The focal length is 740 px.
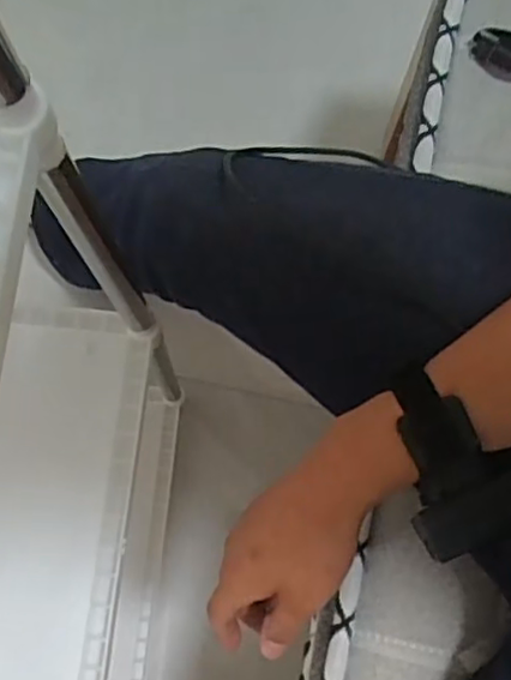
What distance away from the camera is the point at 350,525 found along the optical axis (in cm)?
40.1

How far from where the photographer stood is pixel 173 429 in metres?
0.888

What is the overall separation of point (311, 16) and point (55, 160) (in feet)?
3.253

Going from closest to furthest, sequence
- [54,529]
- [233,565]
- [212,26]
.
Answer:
[233,565] → [54,529] → [212,26]

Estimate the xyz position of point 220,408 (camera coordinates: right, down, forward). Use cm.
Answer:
(-4.6, 8.9, 97.2)

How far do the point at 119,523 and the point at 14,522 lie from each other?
82 mm

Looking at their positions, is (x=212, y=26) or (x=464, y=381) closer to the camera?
(x=464, y=381)

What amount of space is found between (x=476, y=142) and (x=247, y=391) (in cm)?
46.3

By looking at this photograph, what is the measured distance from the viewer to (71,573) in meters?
0.568

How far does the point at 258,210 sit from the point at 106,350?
0.591 ft

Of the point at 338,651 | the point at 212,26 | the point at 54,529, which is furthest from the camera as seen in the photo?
the point at 212,26

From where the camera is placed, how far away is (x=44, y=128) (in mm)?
304

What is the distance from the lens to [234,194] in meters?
0.492

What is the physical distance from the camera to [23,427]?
0.587 meters

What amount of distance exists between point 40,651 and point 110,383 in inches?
8.02

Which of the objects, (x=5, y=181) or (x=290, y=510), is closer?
(x=5, y=181)

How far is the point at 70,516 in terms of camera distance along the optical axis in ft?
1.885

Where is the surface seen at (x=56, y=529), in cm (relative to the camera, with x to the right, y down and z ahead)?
(-15.2, 14.5, 57.3)

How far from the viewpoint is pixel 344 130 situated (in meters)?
0.992

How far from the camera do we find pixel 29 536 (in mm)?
571

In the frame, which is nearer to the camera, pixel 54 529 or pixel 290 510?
pixel 290 510

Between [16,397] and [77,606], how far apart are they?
166 mm

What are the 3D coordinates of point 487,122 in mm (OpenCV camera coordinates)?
(189, -177, 594)
